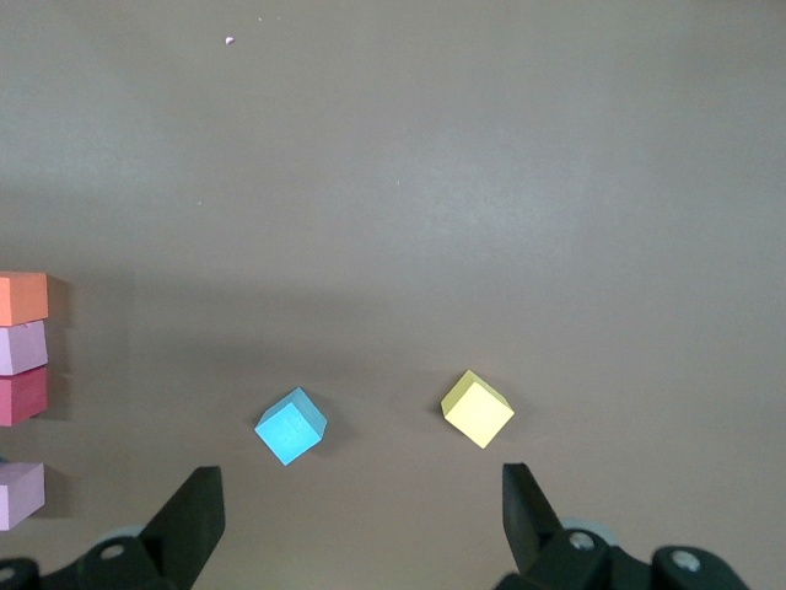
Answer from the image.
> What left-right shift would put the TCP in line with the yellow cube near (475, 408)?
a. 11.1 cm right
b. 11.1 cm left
a. 11.1 cm right
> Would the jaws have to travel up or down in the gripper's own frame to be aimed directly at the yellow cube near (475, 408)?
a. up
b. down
b. down
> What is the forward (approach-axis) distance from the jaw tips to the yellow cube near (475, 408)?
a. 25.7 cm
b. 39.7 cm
b. 39.7 cm
